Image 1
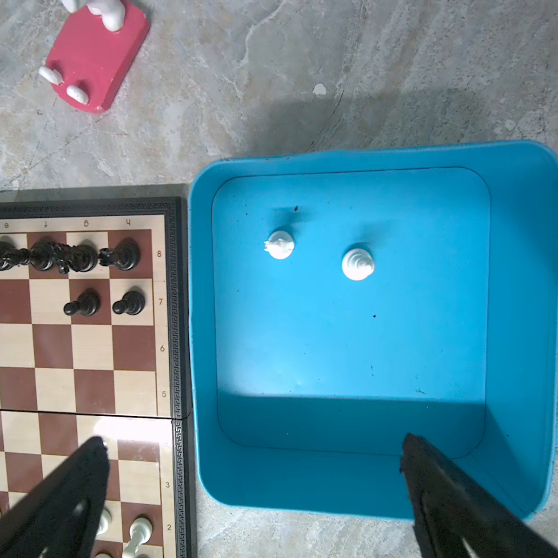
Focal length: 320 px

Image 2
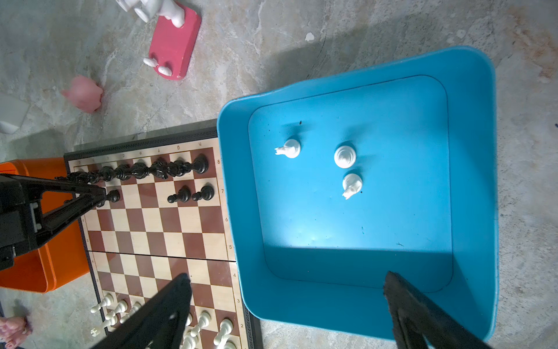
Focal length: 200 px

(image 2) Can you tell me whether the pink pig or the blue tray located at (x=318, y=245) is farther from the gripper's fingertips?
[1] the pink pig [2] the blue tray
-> [1]
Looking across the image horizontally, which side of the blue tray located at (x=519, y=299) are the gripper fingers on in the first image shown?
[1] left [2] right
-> [1]
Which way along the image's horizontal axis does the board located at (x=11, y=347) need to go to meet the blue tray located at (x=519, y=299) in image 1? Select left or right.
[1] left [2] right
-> [2]
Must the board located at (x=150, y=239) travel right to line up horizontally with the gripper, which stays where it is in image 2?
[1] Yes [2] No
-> [1]
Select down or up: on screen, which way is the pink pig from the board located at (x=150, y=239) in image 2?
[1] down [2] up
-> [2]
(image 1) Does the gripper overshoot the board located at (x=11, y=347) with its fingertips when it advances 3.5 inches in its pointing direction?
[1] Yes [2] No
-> [2]
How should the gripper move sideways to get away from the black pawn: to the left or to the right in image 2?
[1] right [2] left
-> [1]
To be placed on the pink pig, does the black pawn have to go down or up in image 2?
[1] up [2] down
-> [1]
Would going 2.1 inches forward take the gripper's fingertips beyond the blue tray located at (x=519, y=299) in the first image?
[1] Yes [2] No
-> [2]
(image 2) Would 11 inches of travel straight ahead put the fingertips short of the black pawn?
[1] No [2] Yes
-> [1]
